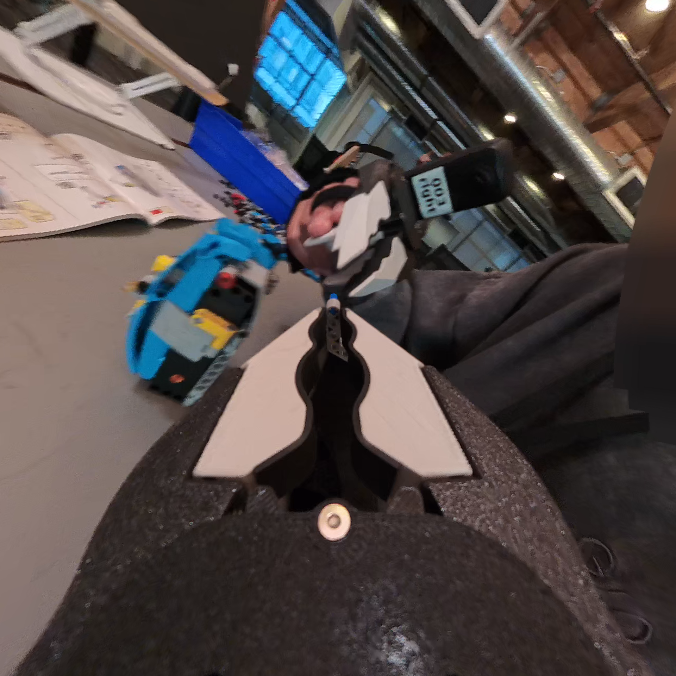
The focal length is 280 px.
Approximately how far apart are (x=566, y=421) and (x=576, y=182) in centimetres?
446.4

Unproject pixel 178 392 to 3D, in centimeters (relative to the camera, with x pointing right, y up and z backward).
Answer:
(-11.0, -3.8, -19.5)

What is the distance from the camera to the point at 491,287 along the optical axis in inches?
16.17

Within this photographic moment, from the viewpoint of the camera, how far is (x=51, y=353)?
0.553 ft

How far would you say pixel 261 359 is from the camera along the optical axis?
0.10 metres

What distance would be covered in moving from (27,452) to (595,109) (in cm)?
515.8

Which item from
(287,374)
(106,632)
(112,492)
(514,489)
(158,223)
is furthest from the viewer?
(158,223)

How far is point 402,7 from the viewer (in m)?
4.30

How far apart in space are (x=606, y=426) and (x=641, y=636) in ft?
0.42

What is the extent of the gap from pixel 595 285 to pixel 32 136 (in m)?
0.59

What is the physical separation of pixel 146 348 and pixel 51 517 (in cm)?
8.8

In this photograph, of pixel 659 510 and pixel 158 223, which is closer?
pixel 659 510

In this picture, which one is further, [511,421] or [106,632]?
[511,421]

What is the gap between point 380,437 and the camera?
72 mm

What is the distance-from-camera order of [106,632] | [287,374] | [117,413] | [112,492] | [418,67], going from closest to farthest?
[106,632] < [287,374] < [112,492] < [117,413] < [418,67]

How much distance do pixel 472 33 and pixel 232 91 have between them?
3563 millimetres

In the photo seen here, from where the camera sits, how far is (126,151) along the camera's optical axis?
423 millimetres

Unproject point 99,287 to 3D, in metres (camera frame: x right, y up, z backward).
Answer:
(-0.187, 0.040, -0.223)

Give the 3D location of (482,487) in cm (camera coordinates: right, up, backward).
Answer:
(3.1, -3.2, -6.1)

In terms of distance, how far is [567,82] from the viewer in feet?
10.59

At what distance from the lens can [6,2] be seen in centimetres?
223.8

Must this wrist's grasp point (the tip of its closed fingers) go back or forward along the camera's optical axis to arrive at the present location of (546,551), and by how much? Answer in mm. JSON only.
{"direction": "back", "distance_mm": 102}

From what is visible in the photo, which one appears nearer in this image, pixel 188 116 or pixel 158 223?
pixel 158 223

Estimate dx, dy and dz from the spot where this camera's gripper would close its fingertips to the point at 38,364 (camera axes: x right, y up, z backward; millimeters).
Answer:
(-169, -29, -7)

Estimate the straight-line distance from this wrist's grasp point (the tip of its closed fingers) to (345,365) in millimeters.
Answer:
224

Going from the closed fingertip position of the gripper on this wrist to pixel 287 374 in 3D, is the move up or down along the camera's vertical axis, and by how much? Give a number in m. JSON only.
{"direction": "down", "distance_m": 0.026}

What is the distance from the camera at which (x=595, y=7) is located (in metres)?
2.05
